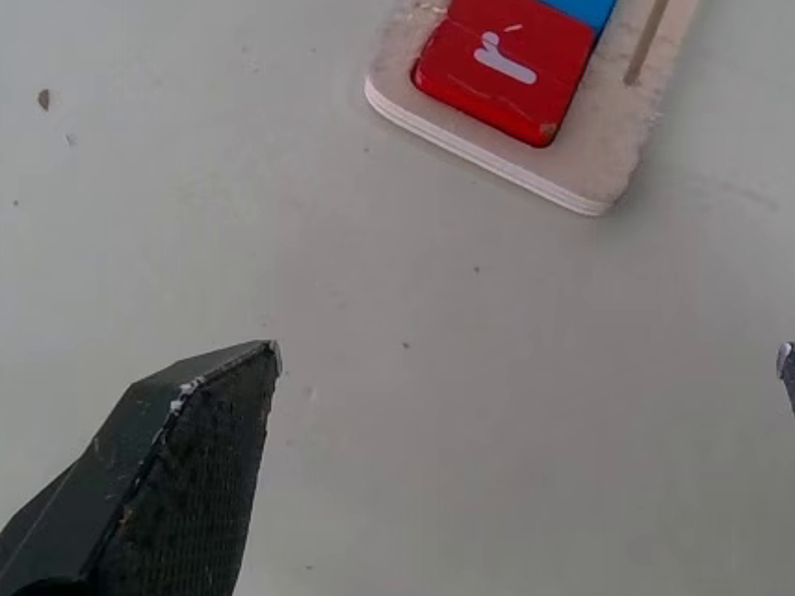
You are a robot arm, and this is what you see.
Is the red tile seen at [504, 60]'s width under 5 centimetres?
yes

Give me the depth of the red tile seen at [504, 60].
16 centimetres

